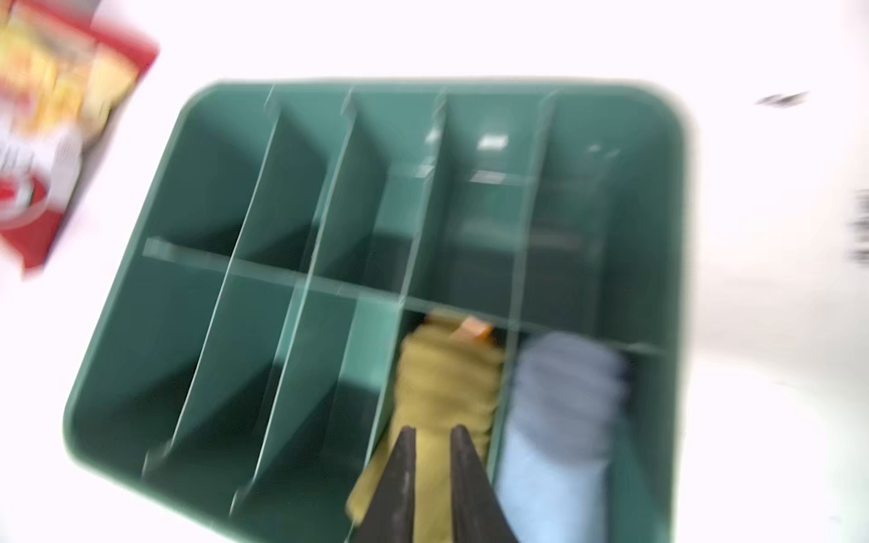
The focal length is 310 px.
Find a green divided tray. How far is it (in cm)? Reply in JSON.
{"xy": [342, 208], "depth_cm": 20.1}
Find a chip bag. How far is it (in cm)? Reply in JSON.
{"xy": [70, 66], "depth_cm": 31.7}
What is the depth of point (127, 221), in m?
0.321
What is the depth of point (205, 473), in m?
0.173
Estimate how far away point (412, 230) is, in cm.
24.5
